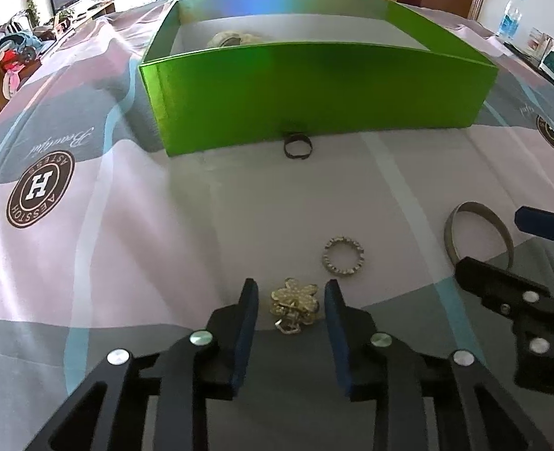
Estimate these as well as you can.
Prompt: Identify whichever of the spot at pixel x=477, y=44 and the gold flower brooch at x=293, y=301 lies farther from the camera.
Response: It would be the spot at pixel x=477, y=44.

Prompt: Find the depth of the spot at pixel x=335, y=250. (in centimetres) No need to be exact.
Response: I'd estimate 15 centimetres.

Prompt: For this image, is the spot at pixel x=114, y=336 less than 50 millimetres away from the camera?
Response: No.

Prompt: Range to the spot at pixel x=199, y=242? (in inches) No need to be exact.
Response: Somewhere near 6 inches.

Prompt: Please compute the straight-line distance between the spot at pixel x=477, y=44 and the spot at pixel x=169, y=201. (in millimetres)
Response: Approximately 721 millimetres.

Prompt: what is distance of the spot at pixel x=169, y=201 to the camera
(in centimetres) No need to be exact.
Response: I'd estimate 16 centimetres.

